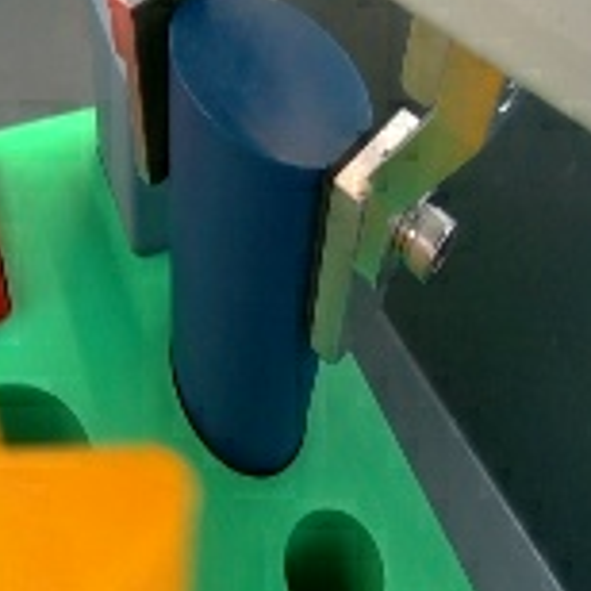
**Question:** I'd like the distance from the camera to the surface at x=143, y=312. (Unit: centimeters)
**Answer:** The depth is 19.2 cm.

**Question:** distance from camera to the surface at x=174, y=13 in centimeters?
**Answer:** About 13.8 cm from the camera.

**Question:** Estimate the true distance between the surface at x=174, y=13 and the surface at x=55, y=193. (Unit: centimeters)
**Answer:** Around 9.8 cm.

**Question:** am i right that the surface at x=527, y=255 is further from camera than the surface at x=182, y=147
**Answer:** yes

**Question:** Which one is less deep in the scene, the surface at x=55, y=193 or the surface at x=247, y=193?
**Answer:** The surface at x=247, y=193 sits closer.

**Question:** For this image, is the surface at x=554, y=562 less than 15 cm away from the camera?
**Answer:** no

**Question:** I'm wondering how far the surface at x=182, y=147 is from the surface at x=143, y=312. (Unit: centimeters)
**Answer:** Looks like 7.2 cm.

